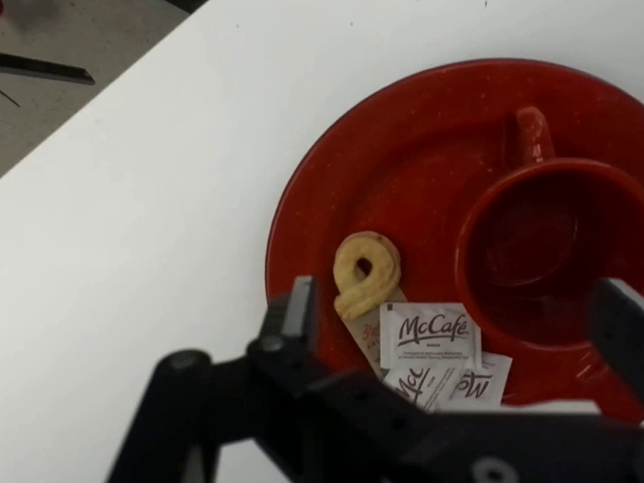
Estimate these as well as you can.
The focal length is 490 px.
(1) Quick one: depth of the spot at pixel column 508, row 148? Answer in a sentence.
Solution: That's 0.266 m.
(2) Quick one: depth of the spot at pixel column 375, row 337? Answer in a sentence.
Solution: That's 0.307 m.
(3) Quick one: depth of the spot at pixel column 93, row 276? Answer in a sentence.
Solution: That's 0.344 m.
